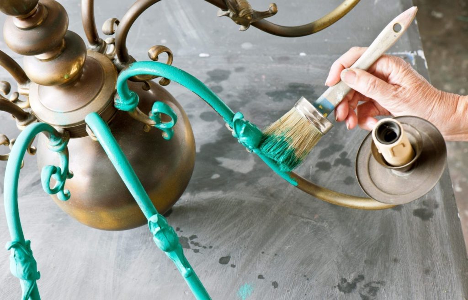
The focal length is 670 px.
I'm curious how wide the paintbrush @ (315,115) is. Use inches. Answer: ~1.7 inches
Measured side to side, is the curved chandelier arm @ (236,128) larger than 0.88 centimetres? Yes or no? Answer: yes
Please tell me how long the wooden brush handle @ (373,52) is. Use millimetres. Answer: ~137 millimetres
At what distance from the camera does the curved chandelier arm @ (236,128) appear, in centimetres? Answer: ~67.1 centimetres
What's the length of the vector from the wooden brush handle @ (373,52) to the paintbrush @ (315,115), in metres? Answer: ~0.094 metres
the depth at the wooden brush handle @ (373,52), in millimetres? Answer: ~731 millimetres
